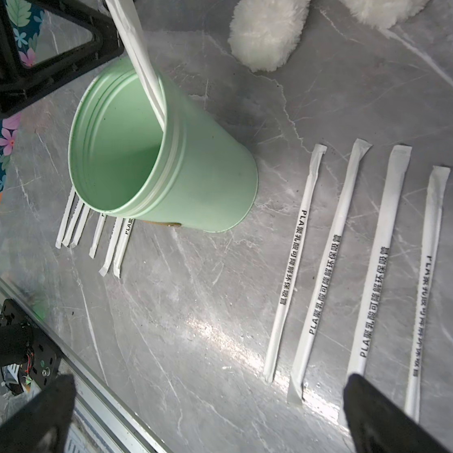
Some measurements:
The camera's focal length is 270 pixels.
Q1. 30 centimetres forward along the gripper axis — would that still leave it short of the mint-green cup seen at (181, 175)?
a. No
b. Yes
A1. a

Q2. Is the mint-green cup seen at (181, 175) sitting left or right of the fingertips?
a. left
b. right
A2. a

